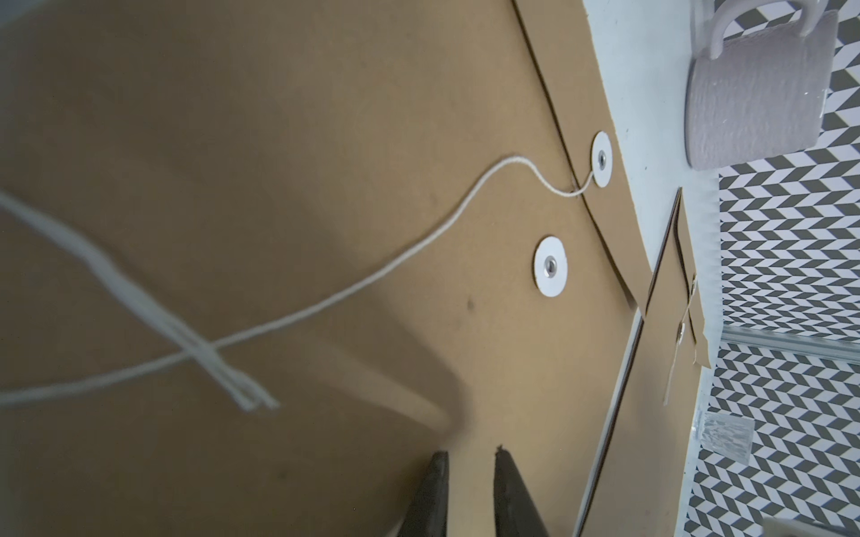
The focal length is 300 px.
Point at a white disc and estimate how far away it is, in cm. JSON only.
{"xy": [551, 260], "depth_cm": 13.4}
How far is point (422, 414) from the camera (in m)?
0.090
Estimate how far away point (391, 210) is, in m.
0.077
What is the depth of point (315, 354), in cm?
6.7
